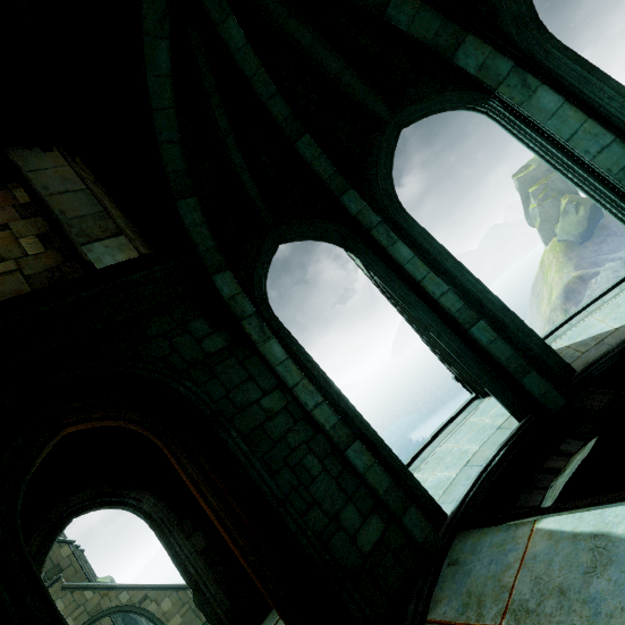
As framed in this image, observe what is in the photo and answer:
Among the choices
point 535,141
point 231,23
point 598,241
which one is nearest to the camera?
point 231,23

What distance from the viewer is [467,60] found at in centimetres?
579

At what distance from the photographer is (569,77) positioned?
5431 millimetres

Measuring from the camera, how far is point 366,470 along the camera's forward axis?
216 inches

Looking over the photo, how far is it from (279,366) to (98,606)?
25787 mm

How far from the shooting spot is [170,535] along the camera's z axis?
9119 millimetres

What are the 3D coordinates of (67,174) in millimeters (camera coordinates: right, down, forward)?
(-3964, -2233, 5804)

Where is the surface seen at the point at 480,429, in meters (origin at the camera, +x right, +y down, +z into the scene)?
(3.67, 2.56, 8.00)

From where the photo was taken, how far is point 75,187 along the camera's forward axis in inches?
225

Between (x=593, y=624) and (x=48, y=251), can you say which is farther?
(x=48, y=251)

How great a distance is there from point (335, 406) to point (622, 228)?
232 ft

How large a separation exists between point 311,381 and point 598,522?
157 inches

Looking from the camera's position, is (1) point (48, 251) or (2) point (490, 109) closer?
(1) point (48, 251)

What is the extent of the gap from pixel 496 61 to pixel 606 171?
2.39 metres

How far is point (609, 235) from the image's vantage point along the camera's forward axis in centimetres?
5728

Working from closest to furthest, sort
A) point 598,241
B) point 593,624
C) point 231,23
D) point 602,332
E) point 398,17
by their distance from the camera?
point 593,624 < point 231,23 < point 398,17 < point 602,332 < point 598,241

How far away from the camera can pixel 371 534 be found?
5.04 m

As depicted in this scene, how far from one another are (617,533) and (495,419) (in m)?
4.52

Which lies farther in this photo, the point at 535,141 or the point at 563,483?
the point at 535,141

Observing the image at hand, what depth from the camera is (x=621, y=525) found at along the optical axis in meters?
3.51

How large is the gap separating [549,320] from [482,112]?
54.9 m

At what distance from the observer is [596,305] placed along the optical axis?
29.7 ft

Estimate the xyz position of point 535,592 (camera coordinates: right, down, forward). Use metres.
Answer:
(2.18, 2.73, 3.60)
